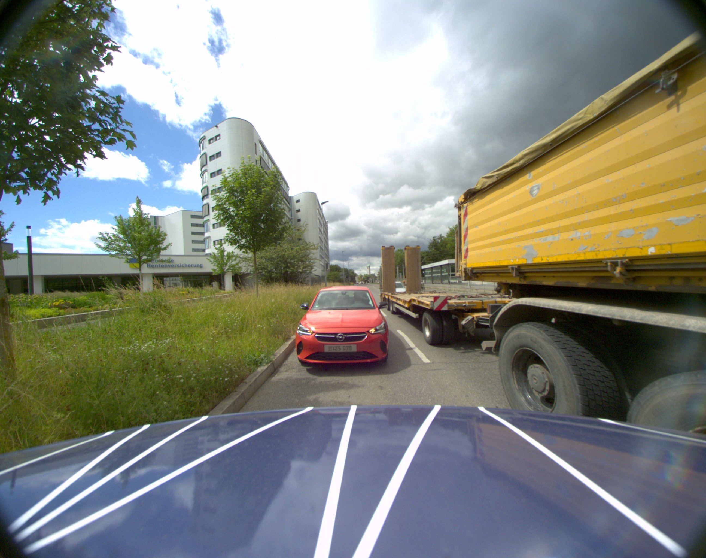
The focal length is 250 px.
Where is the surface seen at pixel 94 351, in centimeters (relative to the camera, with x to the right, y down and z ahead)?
(-472, 126, 450)

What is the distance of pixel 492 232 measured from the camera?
2708 millimetres

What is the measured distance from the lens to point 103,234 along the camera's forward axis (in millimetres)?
14658

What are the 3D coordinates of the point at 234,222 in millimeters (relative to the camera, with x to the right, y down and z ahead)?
(-5499, -2715, 11357)

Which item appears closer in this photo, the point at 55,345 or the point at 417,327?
the point at 55,345

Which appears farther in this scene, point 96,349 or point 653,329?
point 96,349

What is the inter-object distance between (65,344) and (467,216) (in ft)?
25.4

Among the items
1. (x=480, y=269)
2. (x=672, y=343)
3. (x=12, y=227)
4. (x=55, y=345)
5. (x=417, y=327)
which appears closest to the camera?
(x=672, y=343)

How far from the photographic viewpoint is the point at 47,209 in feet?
10.6

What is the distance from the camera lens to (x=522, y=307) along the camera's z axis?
2.89 meters

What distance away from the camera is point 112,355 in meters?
4.21

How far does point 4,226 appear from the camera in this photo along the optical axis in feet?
43.1

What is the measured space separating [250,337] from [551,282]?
5788 mm

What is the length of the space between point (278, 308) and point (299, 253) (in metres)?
13.5

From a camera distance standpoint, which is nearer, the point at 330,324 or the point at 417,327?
the point at 330,324

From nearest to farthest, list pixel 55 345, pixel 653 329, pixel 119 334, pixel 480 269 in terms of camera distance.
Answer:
pixel 653 329 → pixel 480 269 → pixel 55 345 → pixel 119 334

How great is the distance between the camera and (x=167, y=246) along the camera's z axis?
671 inches

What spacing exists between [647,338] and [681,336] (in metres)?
0.25

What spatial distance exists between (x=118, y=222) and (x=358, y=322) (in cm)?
1817

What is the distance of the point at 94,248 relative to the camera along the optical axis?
14.3 metres

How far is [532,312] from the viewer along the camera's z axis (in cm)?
285

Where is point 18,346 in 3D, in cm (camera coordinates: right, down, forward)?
(-632, 121, 467)

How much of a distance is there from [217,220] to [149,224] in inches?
369
